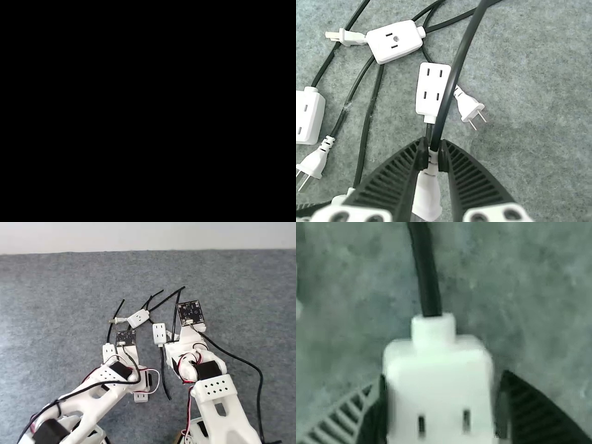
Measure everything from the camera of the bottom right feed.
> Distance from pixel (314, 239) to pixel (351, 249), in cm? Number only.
1.0
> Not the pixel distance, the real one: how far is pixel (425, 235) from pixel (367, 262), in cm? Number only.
1.8
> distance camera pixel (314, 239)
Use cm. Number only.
11.9
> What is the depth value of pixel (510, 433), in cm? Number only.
10.5
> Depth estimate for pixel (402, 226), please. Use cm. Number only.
12.2
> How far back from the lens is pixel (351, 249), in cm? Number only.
12.1
